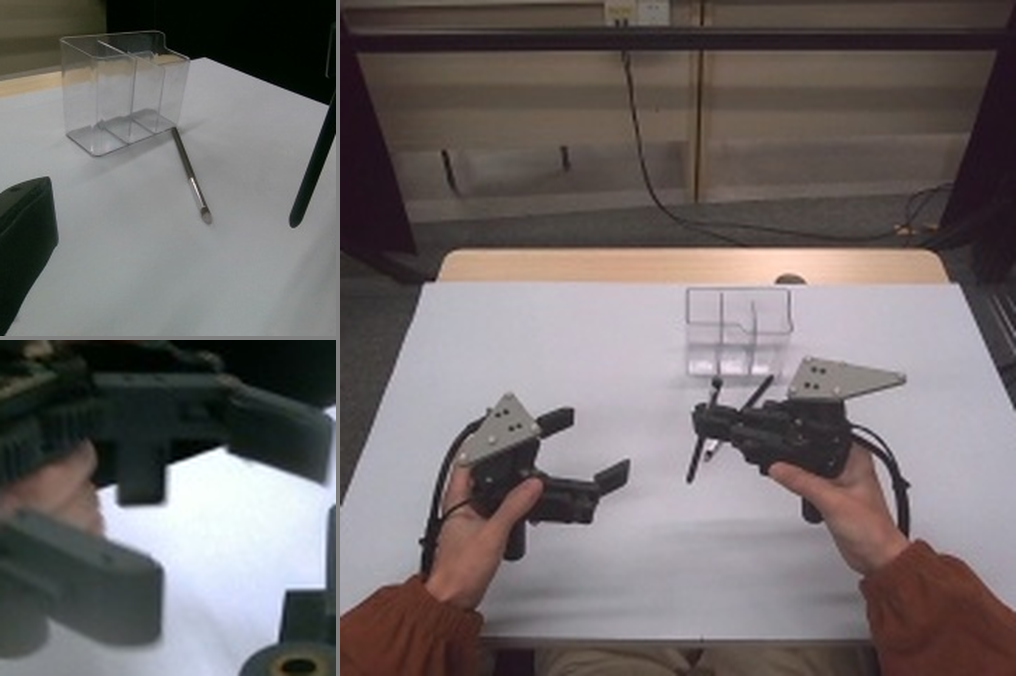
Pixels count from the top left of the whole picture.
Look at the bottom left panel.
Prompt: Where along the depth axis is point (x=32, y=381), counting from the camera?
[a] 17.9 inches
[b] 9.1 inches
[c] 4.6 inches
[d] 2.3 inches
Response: b

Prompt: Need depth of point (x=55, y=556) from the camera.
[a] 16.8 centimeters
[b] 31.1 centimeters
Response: a

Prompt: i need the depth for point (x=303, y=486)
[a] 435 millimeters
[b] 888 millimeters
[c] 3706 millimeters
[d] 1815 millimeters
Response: a

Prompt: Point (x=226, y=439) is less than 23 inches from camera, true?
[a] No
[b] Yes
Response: b

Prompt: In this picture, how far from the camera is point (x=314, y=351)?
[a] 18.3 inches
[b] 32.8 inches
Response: b

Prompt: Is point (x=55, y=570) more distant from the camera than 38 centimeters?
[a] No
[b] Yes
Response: a

